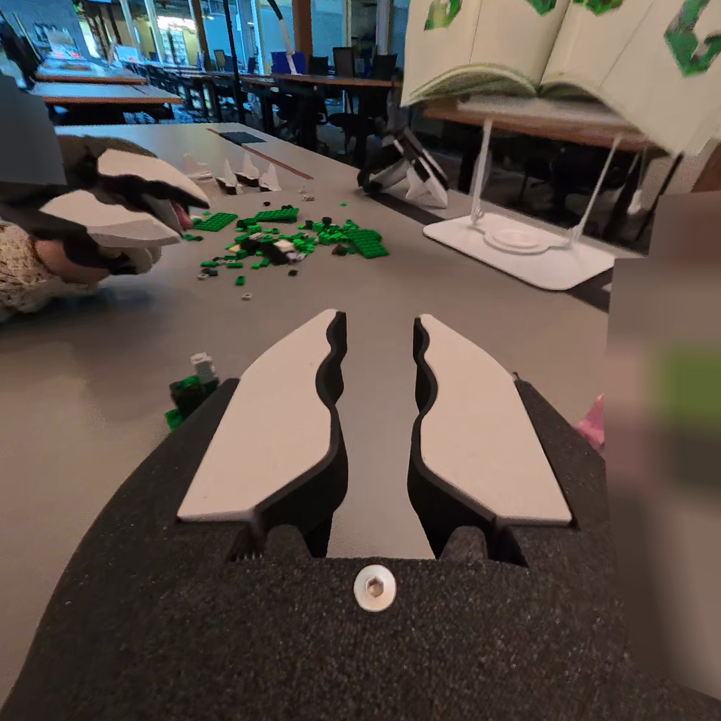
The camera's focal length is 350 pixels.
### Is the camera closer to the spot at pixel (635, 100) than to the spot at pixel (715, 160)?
Yes

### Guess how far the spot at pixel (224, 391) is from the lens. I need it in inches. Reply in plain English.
It's 3.6 in away.

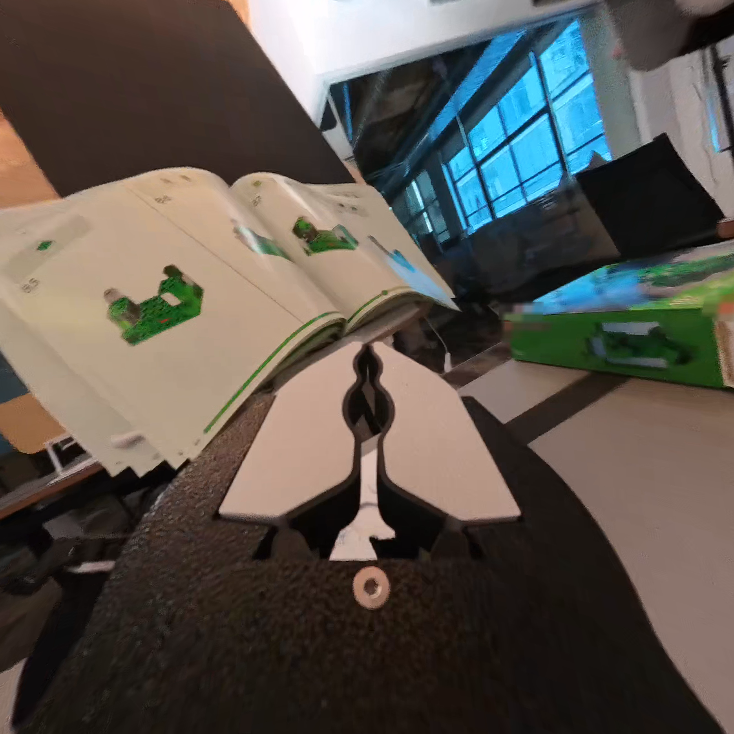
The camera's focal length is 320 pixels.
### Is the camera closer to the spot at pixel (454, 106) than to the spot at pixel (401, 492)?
No

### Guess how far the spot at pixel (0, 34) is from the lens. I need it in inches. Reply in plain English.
It's 9.3 in away.

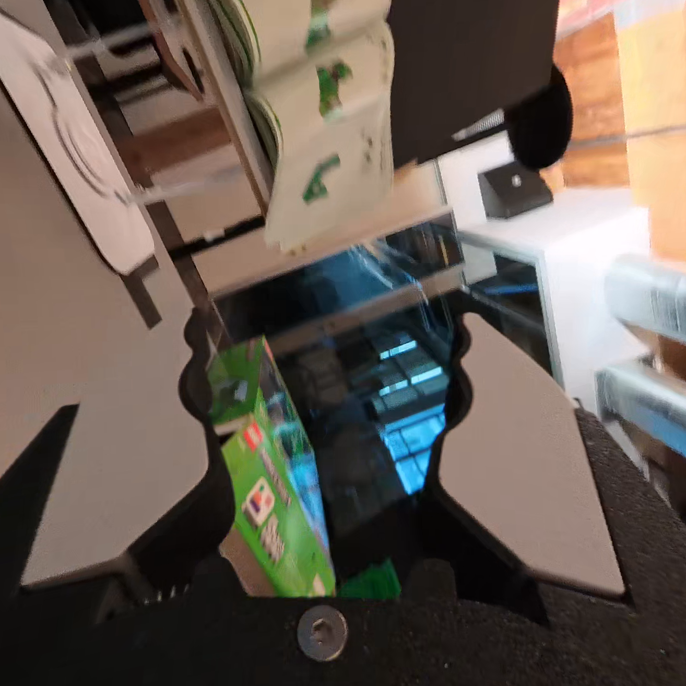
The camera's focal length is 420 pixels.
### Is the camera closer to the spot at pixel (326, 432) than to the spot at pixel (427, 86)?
No

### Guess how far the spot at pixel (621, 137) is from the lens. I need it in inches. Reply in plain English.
It's 102.2 in away.

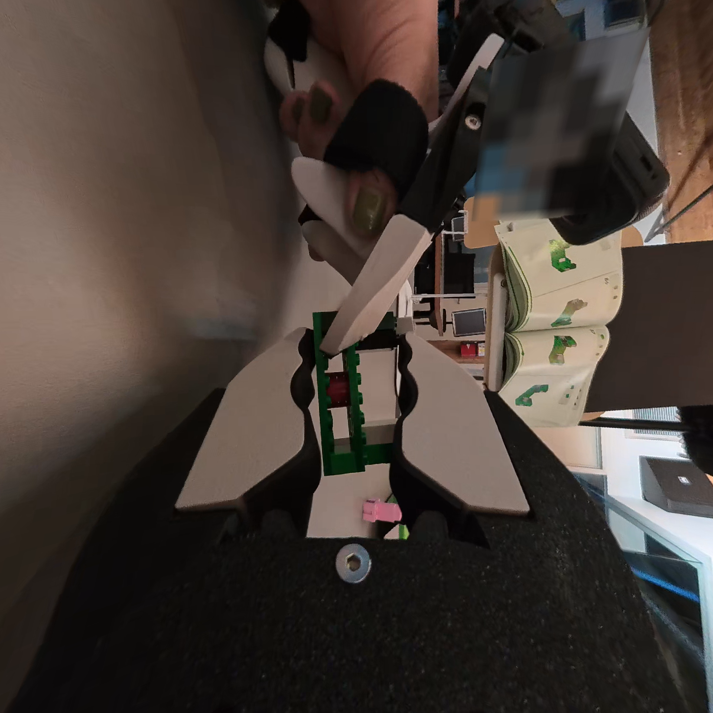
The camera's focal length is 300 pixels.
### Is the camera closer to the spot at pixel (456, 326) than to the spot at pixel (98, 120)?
No

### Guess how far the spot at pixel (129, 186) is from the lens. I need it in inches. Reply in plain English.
It's 3.4 in away.

